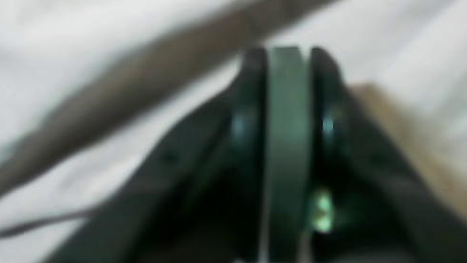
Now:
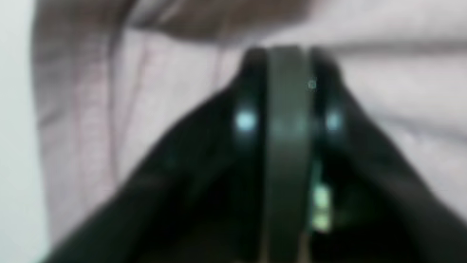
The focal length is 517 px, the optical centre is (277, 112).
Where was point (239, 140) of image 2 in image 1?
on the gripper
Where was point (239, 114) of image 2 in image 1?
on the gripper
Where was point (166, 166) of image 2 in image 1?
on the gripper
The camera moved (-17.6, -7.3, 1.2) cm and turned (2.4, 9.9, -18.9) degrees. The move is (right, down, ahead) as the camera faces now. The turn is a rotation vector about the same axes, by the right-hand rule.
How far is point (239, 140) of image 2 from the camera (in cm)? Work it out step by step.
Match in image 1: it moves with the camera, so can't triangulate
Depth ≈ 9.4 cm
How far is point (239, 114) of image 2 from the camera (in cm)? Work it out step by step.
Match in image 1: it moves with the camera, so can't triangulate
Depth ≈ 9.6 cm
